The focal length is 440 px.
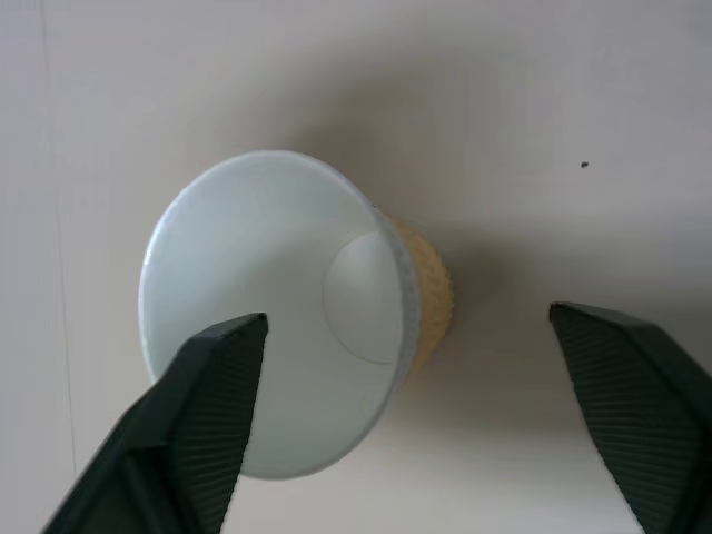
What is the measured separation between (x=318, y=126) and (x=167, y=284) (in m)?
0.098

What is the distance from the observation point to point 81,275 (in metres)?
0.277

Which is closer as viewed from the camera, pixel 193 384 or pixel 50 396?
pixel 193 384

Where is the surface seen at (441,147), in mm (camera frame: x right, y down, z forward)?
(31, -46, 164)

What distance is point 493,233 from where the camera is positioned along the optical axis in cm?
15.8

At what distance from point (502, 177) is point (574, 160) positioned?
0.024m

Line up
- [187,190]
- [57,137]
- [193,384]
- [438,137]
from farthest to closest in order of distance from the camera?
[57,137]
[438,137]
[187,190]
[193,384]

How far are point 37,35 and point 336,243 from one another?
0.845 feet

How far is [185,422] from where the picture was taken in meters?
0.062

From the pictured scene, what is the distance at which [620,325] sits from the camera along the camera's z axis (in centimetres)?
7.7

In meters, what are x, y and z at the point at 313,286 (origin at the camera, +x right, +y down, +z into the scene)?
(-0.017, 0.007, 0.171)

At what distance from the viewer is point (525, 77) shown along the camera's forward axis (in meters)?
0.150

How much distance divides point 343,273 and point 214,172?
0.254 feet

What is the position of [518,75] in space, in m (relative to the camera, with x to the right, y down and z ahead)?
(0.056, -0.068, 0.151)

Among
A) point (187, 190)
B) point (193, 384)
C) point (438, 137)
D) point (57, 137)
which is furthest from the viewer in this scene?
point (57, 137)

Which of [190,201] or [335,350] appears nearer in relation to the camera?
[190,201]

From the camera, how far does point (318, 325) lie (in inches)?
6.76

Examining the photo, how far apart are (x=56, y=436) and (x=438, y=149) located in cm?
32.5

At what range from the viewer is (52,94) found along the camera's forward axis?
27.0cm

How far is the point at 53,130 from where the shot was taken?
0.896 feet

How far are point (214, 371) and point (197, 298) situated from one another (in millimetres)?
65

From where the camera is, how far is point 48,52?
0.879 ft
